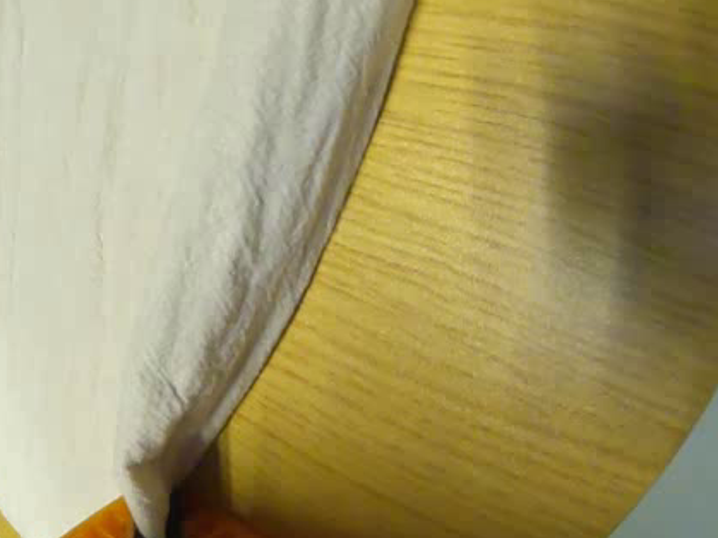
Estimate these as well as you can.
Which of the two, the spot at <316, 197> or the spot at <16, 463>, is further from the camera? The spot at <16, 463>.
Which of the two, the spot at <218, 432> or the spot at <403, 477>, is further from the camera? The spot at <218, 432>.
Which of the two, the spot at <257, 444> or the spot at <537, 281>, is further from the camera? The spot at <257, 444>.
Not the pixel distance, the real one: how far is the spot at <316, 197> from the spot at <218, 432>? Round it. Don't use digits. Seven centimetres.
what is distance of the spot at <134, 432> to the camera
Round it. Don't use digits. Eleven centimetres.
I'm wondering how far the spot at <257, 444> is from the spot at <403, 477>. Round it. Don't use digits. Four centimetres.
